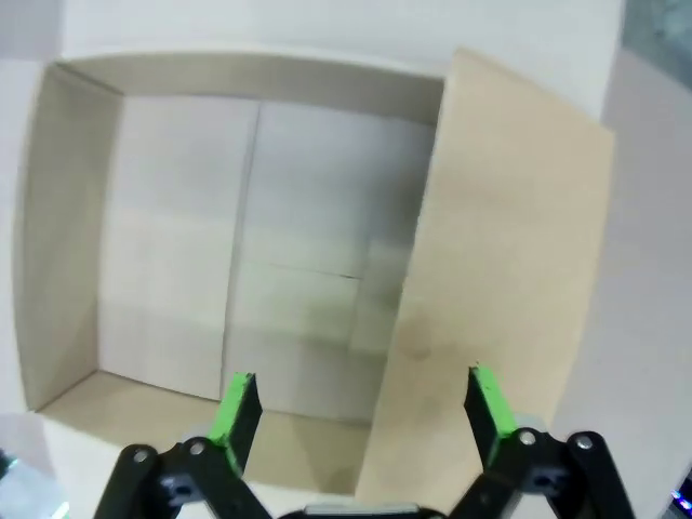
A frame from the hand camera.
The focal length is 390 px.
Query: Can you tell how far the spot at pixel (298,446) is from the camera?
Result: 27.0 centimeters
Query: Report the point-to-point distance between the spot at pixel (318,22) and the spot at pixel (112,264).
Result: 25.6 centimeters
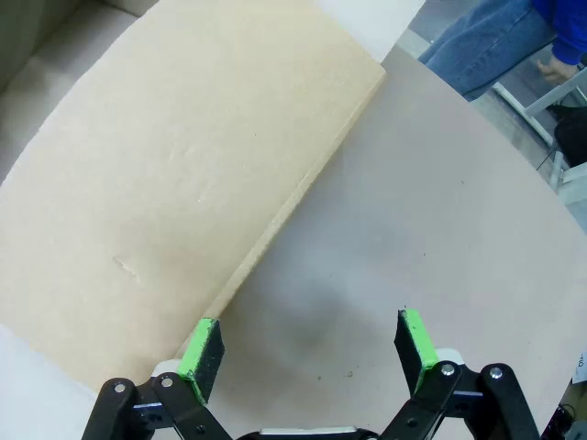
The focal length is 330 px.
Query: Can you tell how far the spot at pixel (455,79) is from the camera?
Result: 77.7 centimeters
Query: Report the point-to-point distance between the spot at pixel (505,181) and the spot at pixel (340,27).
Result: 25.5 centimeters
